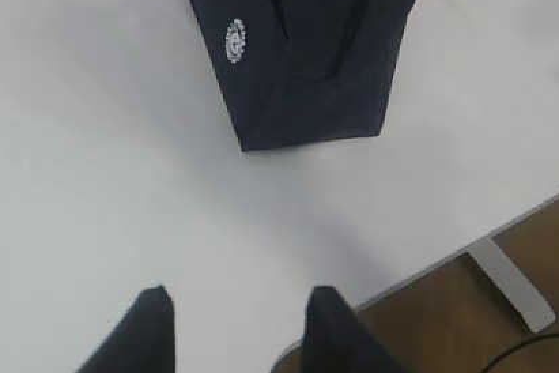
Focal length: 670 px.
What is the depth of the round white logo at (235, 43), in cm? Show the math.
Real span: about 3.4 cm
Edges: (235, 18), (235, 63)
Apparent span = 63 - 18 = 45 px
Distance from the camera = focal length * real span / apparent span = 670 * 3.4 / 45 = 50.6 cm
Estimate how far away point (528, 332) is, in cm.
116.0
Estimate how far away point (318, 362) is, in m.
0.099
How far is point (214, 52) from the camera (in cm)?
57.0
